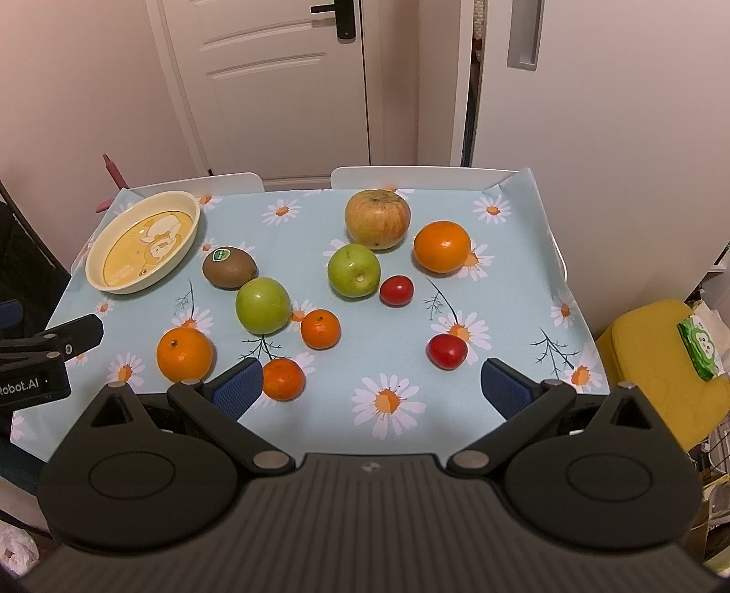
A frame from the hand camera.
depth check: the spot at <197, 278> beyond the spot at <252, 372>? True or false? true
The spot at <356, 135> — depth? From the lens, the spot at <356, 135> is about 129.4 centimeters away.
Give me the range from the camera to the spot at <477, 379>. The estimated depth of the spot at <477, 379> from the camera is 28.6 centimeters.
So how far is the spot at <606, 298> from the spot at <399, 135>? The real-world distance between the spot at <606, 298> and the spot at <399, 135> is approximately 97.3 centimeters.
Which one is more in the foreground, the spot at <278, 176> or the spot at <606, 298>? Between the spot at <278, 176> and the spot at <606, 298>, the lens is nearest to the spot at <606, 298>.
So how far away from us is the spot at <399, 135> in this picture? The depth at the spot at <399, 135> is 128.6 centimeters.
